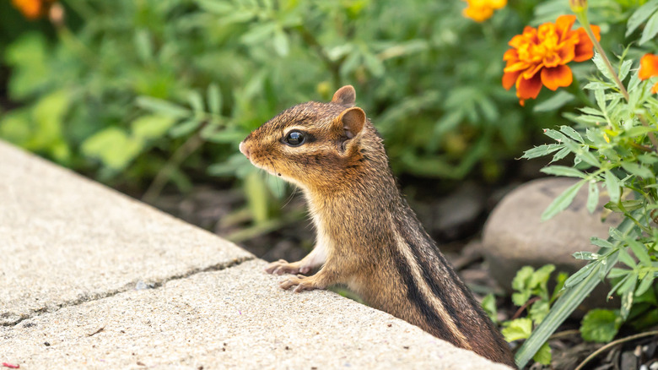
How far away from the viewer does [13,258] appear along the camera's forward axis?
10.5 feet

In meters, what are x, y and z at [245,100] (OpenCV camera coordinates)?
(-0.52, -0.53, 4.35)

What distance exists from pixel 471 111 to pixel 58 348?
2.64 meters

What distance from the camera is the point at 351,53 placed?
13.1 feet

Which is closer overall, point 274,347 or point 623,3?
point 274,347

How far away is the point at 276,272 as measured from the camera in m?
2.99

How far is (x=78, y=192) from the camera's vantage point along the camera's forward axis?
13.2ft

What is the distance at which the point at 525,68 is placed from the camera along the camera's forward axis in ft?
8.80

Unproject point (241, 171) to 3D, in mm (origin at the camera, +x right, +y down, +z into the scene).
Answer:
(-493, -79, 3928)

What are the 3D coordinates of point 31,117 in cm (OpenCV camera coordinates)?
(-256, -58, 599)

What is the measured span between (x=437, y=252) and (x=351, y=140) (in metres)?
0.59

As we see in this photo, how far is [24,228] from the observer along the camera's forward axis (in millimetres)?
3543

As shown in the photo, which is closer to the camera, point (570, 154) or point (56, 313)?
point (56, 313)

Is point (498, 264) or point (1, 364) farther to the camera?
point (498, 264)

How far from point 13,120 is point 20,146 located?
0.35 m

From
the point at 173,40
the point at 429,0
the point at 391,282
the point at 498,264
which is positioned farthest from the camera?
the point at 173,40

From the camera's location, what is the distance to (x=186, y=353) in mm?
2320

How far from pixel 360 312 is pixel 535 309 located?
0.96 meters

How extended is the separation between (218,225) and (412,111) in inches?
62.7

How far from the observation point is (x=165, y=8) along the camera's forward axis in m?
5.11

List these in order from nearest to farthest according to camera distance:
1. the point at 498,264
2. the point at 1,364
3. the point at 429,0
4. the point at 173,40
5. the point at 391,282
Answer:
1. the point at 1,364
2. the point at 391,282
3. the point at 498,264
4. the point at 429,0
5. the point at 173,40

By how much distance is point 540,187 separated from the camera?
3.77 meters

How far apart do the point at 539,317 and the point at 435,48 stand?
7.43 ft
